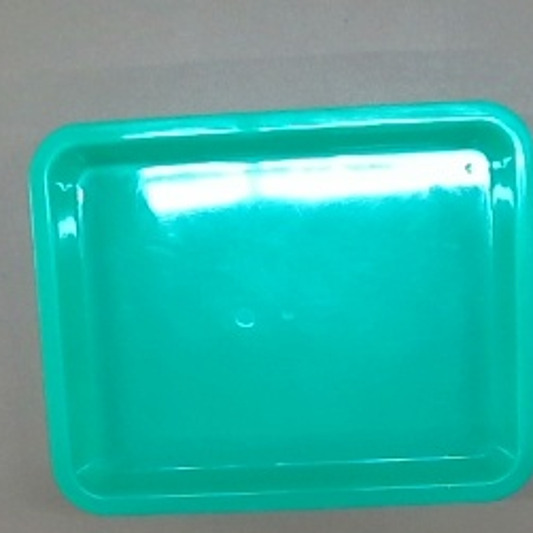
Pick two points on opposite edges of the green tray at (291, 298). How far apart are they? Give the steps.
Actual size ≈ 26.0 cm
Edge pixels: (279, 113), (297, 505)
Size in the image = √((297 - 279)² + (505 - 113)²) = 392 px
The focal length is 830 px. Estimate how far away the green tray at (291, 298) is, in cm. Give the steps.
Depth = focal length · actual size / size in the image = 830 · 26.0 / 392 = 55.1 cm
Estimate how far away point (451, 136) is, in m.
0.545
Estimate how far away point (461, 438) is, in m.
0.577
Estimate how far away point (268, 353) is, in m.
0.575
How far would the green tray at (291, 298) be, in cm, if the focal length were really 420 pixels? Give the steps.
Depth = focal length · actual size / size in the image = 420 · 26.0 / 392 = 27.9 cm
